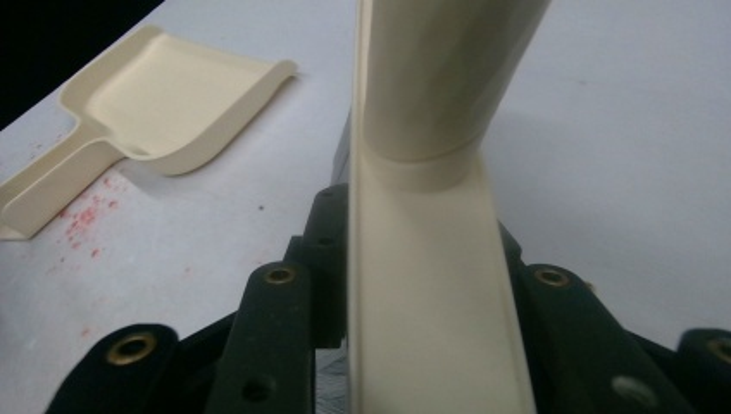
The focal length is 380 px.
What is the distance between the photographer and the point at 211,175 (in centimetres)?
20.6

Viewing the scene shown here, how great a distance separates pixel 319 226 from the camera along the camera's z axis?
0.089m

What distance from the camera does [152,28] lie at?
1.011 ft

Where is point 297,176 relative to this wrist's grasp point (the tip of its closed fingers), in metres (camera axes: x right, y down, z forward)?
(-0.042, -0.021, 0.075)

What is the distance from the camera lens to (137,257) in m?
0.187

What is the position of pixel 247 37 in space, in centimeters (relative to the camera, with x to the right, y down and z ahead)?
(-8.9, -12.8, 28.2)

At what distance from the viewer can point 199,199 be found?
0.648 ft

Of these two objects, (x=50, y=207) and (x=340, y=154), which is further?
(x=50, y=207)

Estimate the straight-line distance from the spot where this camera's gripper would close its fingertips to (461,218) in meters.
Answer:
0.032

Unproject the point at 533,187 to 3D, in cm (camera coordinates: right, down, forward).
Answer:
(6.7, -0.8, 14.8)

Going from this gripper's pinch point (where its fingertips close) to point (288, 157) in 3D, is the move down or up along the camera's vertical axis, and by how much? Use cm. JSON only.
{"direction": "up", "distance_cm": 3.2}

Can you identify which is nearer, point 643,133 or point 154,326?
point 154,326

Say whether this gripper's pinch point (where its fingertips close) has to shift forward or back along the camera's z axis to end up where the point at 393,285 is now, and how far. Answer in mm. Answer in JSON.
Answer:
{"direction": "back", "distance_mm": 38}

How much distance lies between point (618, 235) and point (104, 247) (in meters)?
0.237

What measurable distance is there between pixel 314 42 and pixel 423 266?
22.0cm

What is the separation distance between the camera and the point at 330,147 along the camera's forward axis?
0.193m

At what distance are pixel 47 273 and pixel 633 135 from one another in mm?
289

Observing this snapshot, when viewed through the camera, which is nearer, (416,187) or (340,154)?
(416,187)

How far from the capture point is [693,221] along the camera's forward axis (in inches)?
4.92

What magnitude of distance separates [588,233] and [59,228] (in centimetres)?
27.1

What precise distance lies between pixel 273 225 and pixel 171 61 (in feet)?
0.664

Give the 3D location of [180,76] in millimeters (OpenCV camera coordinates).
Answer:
(-136, -96, 275)

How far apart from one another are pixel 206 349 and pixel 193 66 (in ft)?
0.872

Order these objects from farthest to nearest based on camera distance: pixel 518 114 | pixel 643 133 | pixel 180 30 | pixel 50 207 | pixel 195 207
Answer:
1. pixel 180 30
2. pixel 50 207
3. pixel 195 207
4. pixel 518 114
5. pixel 643 133

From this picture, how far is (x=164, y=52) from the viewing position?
304mm

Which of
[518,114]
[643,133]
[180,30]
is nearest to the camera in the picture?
[643,133]

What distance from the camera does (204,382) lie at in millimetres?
64
